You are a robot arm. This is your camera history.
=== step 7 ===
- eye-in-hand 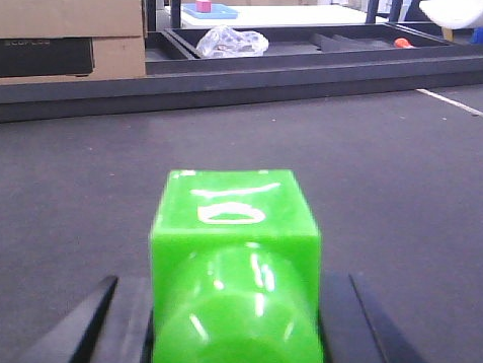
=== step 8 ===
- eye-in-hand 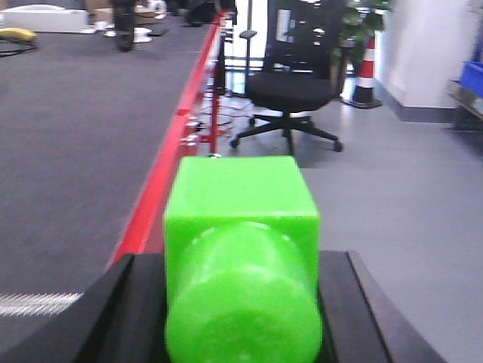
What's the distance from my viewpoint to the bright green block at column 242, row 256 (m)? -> 0.083m
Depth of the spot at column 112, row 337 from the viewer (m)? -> 0.090m
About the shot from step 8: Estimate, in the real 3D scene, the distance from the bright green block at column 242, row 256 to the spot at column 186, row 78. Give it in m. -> 1.247m
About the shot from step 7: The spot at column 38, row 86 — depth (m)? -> 0.944m
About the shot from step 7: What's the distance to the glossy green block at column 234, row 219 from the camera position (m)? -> 0.101m
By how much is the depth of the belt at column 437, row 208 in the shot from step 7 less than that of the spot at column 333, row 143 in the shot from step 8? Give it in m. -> 1.904m
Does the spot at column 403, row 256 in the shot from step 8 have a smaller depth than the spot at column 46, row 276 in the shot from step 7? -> no
